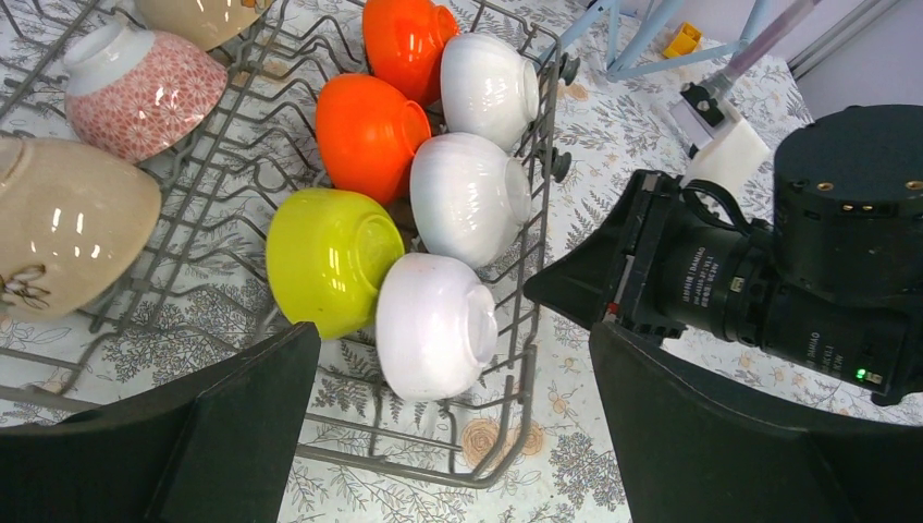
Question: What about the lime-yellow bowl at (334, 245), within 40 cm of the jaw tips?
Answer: Yes.

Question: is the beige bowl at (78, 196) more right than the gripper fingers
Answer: No.

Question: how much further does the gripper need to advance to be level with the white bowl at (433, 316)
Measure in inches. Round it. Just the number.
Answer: 3

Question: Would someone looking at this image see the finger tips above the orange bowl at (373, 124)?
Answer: No.

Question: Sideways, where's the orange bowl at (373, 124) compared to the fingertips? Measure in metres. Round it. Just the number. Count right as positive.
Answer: -0.07

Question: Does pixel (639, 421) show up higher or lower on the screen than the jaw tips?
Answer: Lower.

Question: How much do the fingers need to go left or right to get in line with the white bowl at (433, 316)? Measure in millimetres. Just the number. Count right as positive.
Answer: -17

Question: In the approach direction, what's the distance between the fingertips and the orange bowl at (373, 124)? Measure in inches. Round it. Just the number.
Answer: 9

